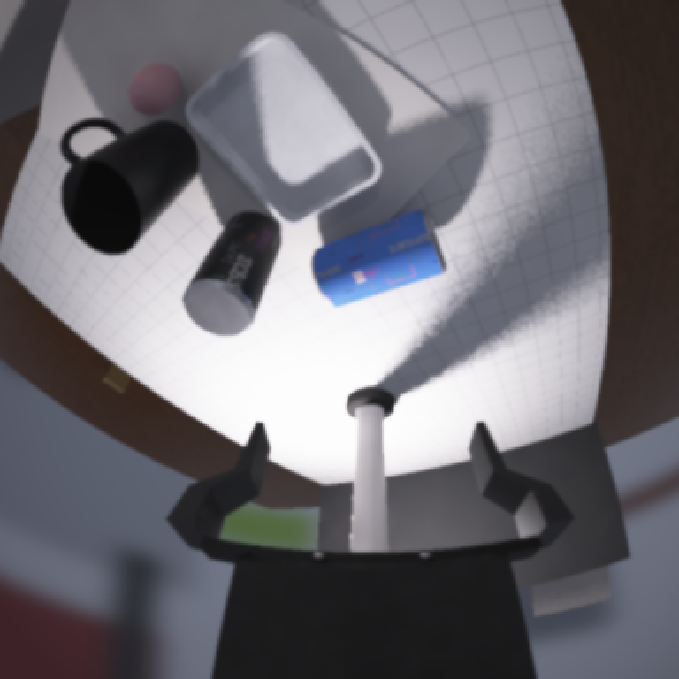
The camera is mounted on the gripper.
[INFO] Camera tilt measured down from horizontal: 41°
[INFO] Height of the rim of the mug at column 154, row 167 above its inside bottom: 10.4 centimetres
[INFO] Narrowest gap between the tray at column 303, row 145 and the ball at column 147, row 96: 1.3 centimetres
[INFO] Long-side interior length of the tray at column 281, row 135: 15.3 centimetres
